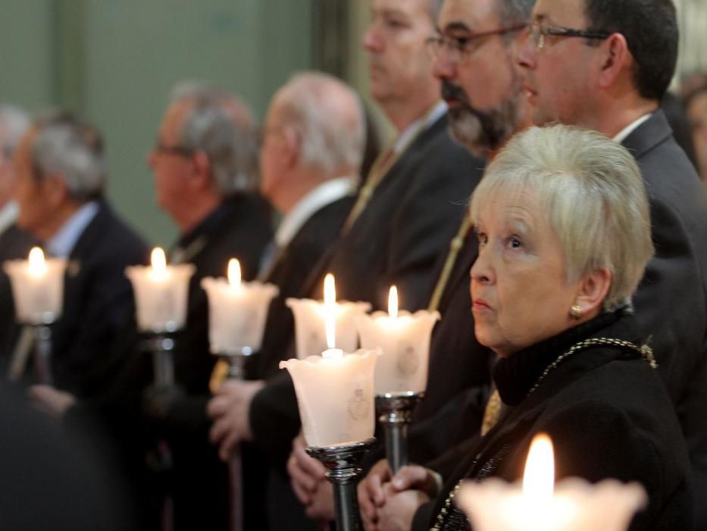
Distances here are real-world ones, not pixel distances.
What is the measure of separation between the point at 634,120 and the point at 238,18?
10.7m

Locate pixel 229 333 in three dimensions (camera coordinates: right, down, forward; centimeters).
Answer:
(-33, 18, 714)

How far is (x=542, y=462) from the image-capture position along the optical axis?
2818 millimetres

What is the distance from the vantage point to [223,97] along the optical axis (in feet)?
37.2

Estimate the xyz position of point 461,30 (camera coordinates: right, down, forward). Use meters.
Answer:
(0.26, -0.57, 6.55)

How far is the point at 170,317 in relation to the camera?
802cm

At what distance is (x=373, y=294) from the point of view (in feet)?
23.9

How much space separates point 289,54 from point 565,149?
11.4 m

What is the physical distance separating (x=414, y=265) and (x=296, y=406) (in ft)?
1.97

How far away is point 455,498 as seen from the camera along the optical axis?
179 inches

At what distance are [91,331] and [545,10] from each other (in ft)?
19.9

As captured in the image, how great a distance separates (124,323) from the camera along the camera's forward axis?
36.0 ft

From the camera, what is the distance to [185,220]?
1137 cm

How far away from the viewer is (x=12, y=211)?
13.6m

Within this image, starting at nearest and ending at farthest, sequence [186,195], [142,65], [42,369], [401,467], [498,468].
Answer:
1. [498,468]
2. [401,467]
3. [42,369]
4. [186,195]
5. [142,65]

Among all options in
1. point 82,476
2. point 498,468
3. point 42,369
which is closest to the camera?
point 82,476

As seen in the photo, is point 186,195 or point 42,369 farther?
point 186,195

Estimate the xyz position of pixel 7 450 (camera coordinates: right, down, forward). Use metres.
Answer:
(-0.29, 0.16, 2.27)

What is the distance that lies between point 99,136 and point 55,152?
0.41 m

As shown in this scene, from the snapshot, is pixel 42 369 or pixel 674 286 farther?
pixel 42 369

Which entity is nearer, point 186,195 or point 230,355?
point 230,355

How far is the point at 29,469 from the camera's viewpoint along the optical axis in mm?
2279

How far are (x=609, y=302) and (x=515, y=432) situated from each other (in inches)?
11.3
